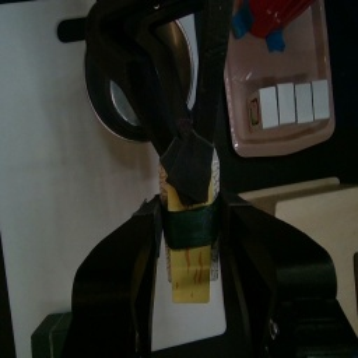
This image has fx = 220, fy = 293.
Operator: How far away does the pink tray at [287, 98] sit from the point where this was shot, in cm? Round it.
Robot: 26 centimeters
Operator: How far from the camera would you say the egg sushi at [186, 231] is, in cm? Round it.
Robot: 12 centimeters
Operator: Which is closer to the camera if you compare the surface at [295, 206] and the surface at [349, 145]?
Robot: the surface at [295, 206]
Operator: How far off is the pink tray at [287, 98] from the bowl at [122, 105], in cm? Round it.
Robot: 20 centimeters
Operator: Find the distance between the egg sushi at [186, 231] and the surface at [298, 150]. (in cm) Round it.
Robot: 24 centimeters
